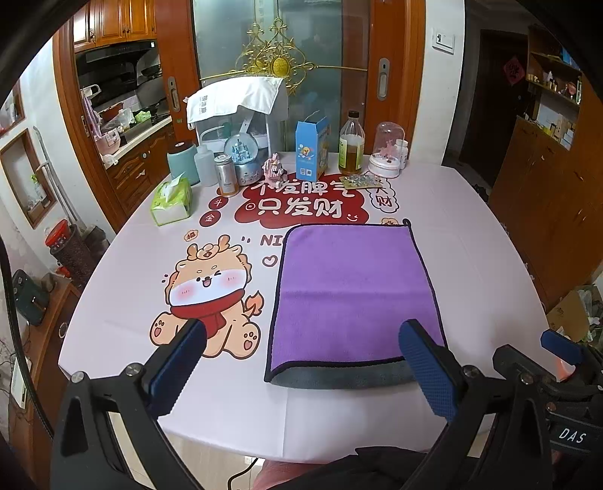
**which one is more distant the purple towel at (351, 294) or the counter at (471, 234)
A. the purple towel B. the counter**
B.

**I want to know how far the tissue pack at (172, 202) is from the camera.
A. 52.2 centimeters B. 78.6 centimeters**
A.

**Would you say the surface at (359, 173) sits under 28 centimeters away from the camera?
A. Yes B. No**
B.

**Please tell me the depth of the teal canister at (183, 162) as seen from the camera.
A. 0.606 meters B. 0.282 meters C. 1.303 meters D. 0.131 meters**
A.

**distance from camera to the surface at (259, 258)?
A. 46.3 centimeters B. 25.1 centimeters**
A.

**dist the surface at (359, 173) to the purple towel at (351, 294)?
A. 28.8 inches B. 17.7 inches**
B.

